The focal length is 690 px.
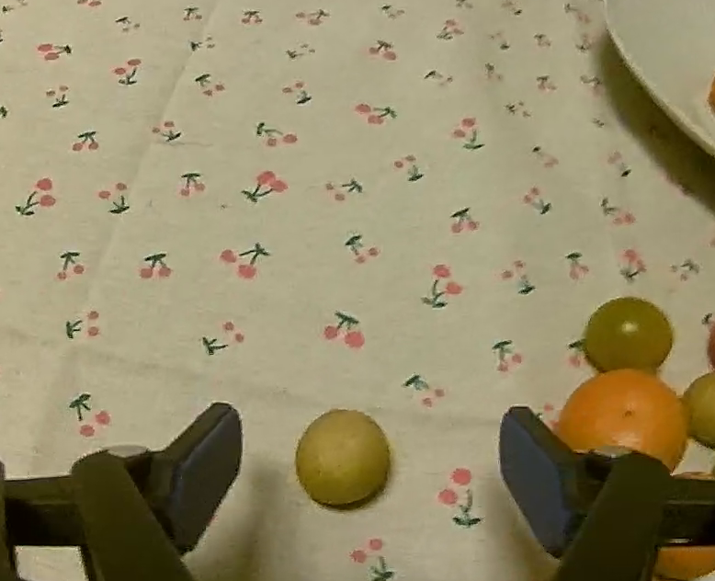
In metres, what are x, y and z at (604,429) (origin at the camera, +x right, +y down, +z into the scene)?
(0.072, 0.042, 0.190)

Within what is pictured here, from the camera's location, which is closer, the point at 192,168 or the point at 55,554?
the point at 55,554

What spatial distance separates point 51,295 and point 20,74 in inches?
4.83

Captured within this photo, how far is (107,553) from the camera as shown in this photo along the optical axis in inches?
2.91

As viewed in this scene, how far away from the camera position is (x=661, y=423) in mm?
188

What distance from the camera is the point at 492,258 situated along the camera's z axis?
10.10 inches

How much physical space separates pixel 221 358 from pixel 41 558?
0.09m

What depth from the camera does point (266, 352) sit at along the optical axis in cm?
21.9

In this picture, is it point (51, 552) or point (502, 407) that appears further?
point (502, 407)

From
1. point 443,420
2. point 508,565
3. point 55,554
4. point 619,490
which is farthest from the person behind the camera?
point 443,420

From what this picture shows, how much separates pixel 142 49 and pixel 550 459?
0.26 metres

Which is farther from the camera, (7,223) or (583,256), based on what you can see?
(583,256)

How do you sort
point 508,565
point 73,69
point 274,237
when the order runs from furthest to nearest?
point 73,69 > point 274,237 > point 508,565

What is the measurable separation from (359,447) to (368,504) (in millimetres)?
23

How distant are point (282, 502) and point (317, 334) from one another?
0.195ft

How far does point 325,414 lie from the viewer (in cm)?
19.5

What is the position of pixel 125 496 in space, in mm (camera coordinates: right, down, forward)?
(-32, 29, 88)

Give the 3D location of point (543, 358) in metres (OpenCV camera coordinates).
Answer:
(0.065, 0.024, 0.235)

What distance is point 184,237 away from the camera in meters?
0.24

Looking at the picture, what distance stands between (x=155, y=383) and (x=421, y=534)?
0.304ft

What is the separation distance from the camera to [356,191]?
0.27 meters

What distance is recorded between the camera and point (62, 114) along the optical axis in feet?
0.85

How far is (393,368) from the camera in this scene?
0.736ft
